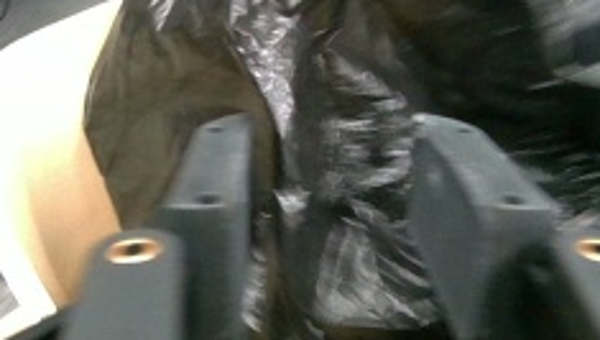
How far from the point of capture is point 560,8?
0.126 metres

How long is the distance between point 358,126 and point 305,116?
0.050 feet

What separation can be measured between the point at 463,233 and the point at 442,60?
0.066 m

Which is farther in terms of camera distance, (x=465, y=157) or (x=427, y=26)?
(x=427, y=26)

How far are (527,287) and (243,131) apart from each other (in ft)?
0.184

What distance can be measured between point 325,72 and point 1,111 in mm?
84

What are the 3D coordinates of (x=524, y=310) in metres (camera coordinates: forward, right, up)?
(0.080, 0.032, -0.020)

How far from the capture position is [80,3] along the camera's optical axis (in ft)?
5.598

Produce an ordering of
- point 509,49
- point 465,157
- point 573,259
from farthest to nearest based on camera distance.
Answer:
point 509,49, point 465,157, point 573,259

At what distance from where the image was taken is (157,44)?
14.2 cm

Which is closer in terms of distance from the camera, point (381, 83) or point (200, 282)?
point (200, 282)

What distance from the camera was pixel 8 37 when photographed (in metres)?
1.571

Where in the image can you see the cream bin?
[16, 141]

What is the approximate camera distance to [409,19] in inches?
5.48

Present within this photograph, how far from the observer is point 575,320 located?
6.5cm

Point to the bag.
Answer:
(338, 208)

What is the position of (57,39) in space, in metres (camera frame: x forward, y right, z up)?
(0.150, -0.068, 0.037)

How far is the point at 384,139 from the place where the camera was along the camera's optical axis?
0.137 m

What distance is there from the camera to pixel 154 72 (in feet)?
0.474
